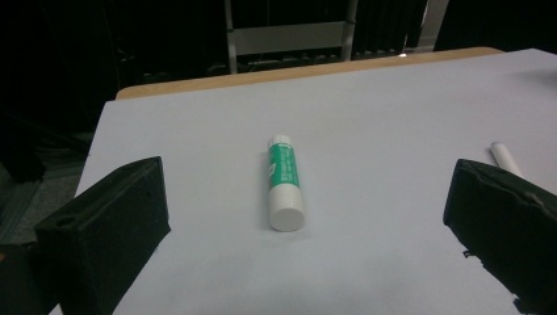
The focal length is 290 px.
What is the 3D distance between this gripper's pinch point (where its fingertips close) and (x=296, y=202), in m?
0.096

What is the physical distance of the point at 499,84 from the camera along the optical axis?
1.447 feet

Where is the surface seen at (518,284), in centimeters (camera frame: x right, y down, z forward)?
(5.6, 3.0, 6.7)

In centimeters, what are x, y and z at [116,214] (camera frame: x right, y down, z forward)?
(-3.7, 1.3, 6.5)

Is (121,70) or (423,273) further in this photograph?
(121,70)

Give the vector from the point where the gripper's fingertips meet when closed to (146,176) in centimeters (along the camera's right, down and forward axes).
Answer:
(-4.5, -0.2, -3.7)

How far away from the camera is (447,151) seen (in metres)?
0.297

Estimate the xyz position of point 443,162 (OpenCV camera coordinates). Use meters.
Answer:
(0.163, 0.004, 0.282)

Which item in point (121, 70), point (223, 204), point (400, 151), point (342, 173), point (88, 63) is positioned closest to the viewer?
point (223, 204)

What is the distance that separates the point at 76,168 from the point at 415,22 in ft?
8.572

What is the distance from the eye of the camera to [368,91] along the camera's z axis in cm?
41.4

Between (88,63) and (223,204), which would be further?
(88,63)

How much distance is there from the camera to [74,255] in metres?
0.055

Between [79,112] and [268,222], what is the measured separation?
4.501 feet

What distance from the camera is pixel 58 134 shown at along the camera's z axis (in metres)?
1.160

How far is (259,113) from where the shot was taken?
0.360 meters

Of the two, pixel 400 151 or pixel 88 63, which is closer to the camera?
pixel 400 151

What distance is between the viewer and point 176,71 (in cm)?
178.2

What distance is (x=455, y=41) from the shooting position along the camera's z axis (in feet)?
4.577

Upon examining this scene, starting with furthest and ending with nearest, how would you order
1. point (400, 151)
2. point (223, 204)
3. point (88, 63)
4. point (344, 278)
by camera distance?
point (88, 63)
point (400, 151)
point (223, 204)
point (344, 278)

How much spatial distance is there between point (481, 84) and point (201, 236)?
1.545 ft

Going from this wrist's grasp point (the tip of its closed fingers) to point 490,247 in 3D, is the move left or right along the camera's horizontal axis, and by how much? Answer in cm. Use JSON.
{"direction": "right", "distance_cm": 4.6}

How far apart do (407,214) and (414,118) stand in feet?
0.552

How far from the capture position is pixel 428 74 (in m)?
0.473

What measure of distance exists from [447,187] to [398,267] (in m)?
0.105

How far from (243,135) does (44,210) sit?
3.725 ft

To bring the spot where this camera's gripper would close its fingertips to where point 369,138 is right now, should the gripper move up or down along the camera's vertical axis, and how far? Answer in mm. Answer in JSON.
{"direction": "up", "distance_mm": 29}
